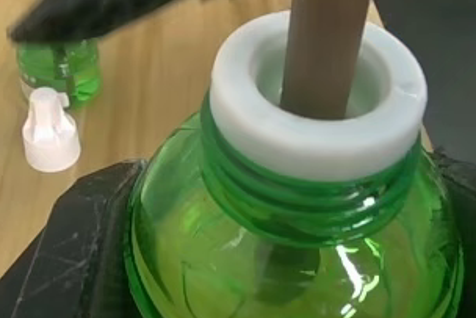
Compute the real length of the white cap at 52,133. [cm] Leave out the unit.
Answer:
4.0
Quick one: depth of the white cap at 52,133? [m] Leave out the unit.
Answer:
0.289
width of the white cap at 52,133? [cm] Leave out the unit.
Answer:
2.4
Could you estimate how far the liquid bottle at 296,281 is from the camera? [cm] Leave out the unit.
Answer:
6.9
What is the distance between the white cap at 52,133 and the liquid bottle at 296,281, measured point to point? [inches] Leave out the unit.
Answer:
9.4
